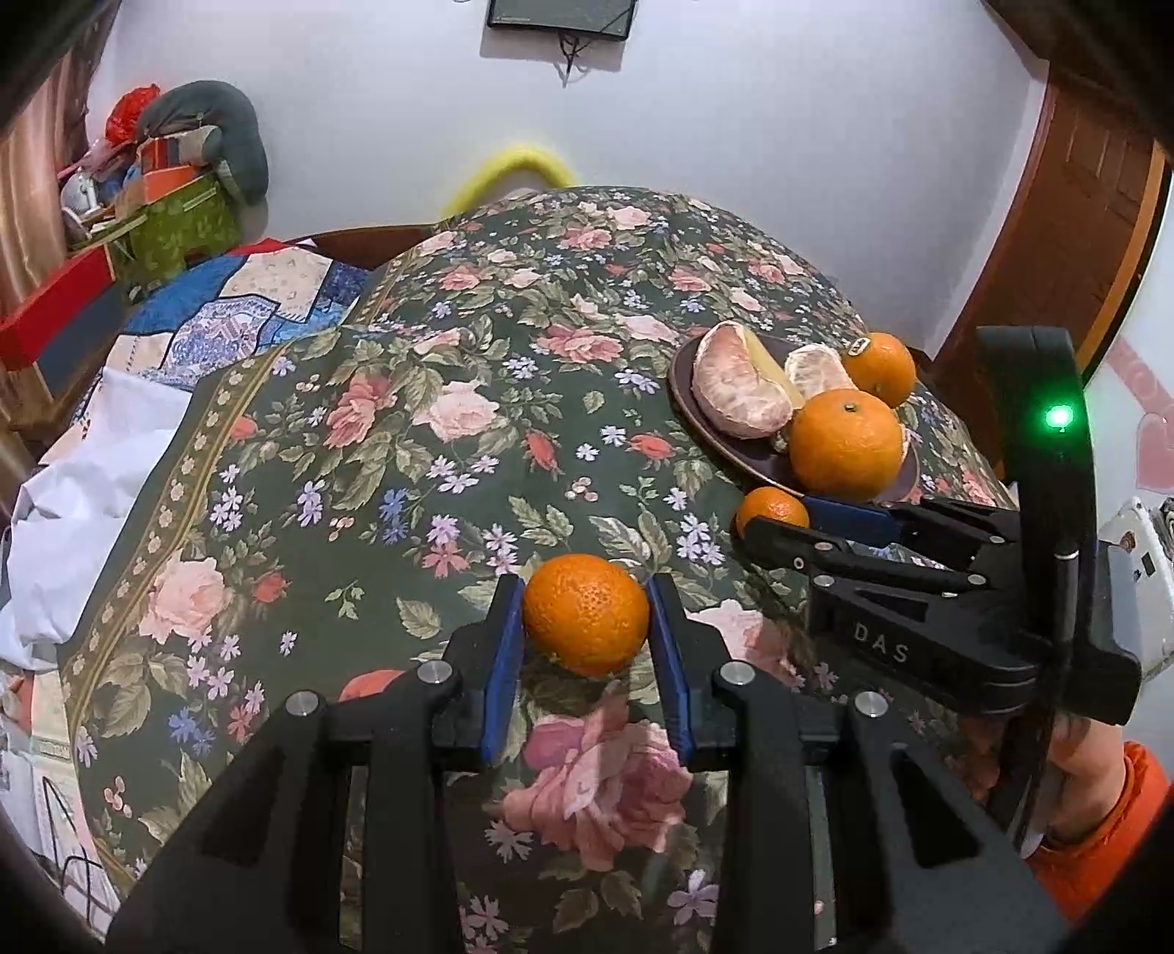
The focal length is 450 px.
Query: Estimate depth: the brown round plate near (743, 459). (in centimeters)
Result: Approx. 25.4cm.
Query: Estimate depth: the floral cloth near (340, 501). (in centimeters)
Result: Approx. 19.5cm.
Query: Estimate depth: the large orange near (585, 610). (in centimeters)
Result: Approx. 10.2cm.
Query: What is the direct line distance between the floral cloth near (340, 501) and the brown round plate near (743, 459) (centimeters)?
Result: Approx. 22.1cm.
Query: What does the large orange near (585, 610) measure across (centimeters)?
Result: Approx. 3.2cm.
